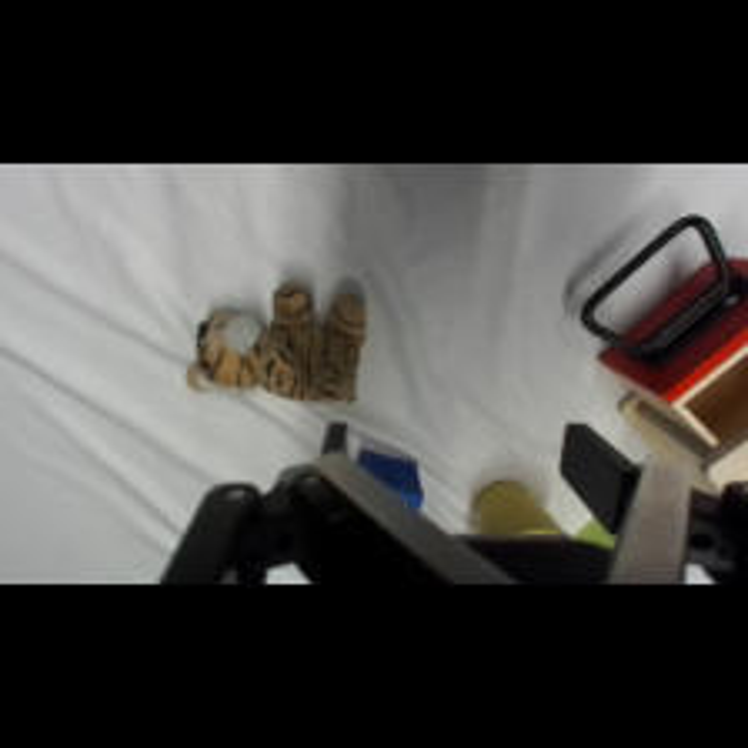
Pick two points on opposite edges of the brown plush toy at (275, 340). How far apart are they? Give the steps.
Physical span ≈ 12.7 cm
Edges: (202, 333), (358, 349)
Span in pixels = √((358 - 202)² + (349 - 333)²) = 157 px
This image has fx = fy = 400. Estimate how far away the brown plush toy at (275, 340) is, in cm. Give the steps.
Distance from the camera = focal length · physical span / span in pixels = 400 · 12.7 / 157 = 32.4 cm
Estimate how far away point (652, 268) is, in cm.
33.6
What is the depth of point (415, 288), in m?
0.34
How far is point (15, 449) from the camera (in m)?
0.38
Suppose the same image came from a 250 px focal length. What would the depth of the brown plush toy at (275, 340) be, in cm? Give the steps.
Distance from the camera = focal length · physical span / span in pixels = 250 · 12.7 / 157 = 20.2 cm
